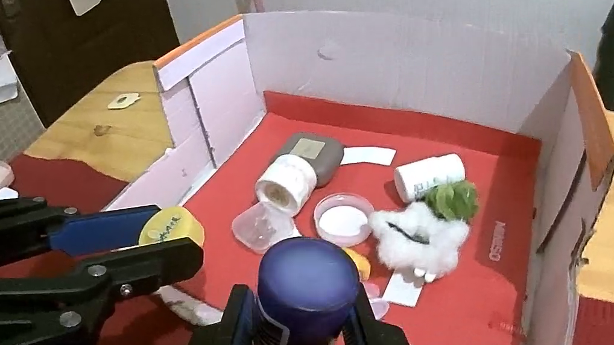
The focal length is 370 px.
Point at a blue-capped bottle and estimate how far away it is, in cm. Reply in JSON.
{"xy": [306, 278], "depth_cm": 9.4}
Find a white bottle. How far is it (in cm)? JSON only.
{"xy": [417, 178], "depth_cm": 24.4}
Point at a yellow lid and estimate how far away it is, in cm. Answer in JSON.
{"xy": [175, 221], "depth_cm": 15.9}
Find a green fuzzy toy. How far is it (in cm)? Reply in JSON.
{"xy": [453, 199], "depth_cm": 22.3}
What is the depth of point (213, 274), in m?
0.238
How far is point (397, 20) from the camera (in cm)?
24.7
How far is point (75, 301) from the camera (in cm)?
10.4
